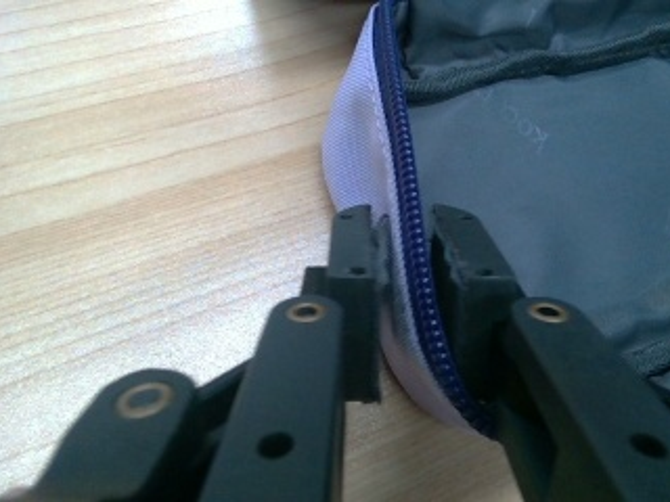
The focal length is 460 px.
Q1. How far does the camera sit from the open grey fabric pouch at pixel column 597, row 178?
A1. 121 mm

Q2. Which is the more faraway one, the blue zipper teeth at pixel column 396, row 134 or the pale wooden table at pixel column 118, row 166?
A2. the pale wooden table

Q3. How far away does the surface at column 421, row 70 sit from the point where this was shot?
A3. 132 mm

